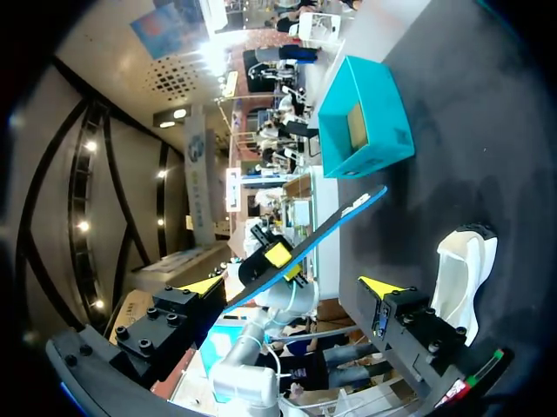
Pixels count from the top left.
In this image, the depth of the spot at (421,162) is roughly 34 cm.
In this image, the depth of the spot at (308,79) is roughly 379 cm.
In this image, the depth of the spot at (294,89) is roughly 494 cm.
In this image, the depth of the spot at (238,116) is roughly 579 cm.
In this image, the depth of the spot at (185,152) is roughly 563 cm.
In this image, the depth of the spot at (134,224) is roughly 409 cm.
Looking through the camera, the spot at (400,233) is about 44 cm away.
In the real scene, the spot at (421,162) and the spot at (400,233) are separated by 20 cm, point to point.
